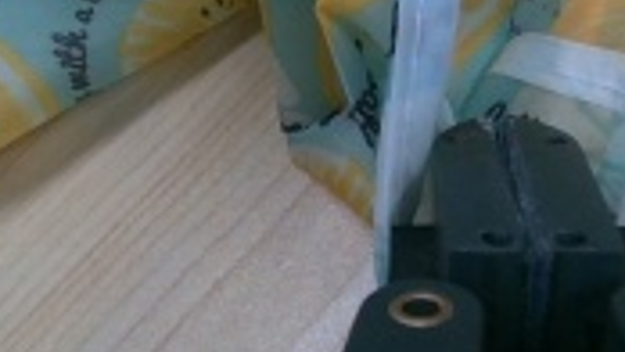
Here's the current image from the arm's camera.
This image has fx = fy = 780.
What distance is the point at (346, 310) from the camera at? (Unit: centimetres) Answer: It's roughly 12.9 centimetres from the lens.
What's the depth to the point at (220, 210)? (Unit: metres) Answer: Roughly 0.142 metres.
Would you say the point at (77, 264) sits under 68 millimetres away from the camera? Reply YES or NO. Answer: NO
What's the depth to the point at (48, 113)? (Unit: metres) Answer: Depth: 0.154 metres.
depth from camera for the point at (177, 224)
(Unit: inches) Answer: That's 5.7 inches.
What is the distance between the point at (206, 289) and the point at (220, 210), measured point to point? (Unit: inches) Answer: ~0.6 inches
